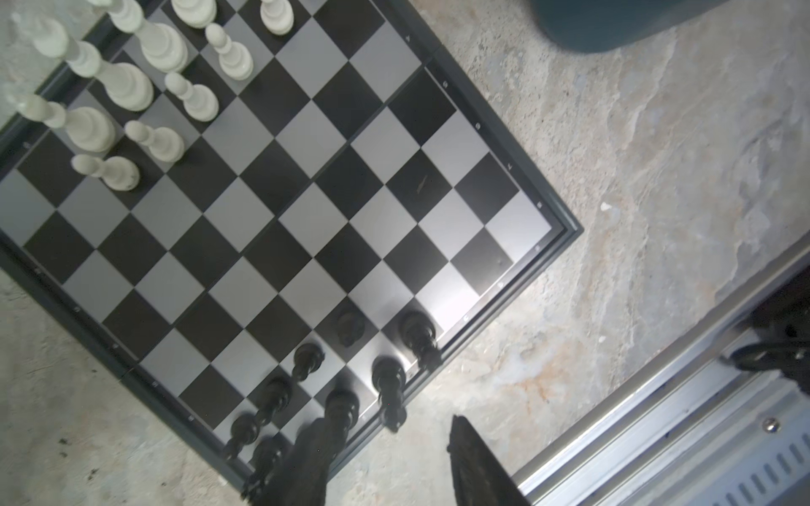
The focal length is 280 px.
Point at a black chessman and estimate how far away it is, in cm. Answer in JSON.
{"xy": [386, 373], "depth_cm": 15.9}
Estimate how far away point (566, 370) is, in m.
0.196
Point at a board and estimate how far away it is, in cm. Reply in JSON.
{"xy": [355, 190], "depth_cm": 15.7}
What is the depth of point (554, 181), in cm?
18.3
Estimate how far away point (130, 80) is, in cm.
13.9
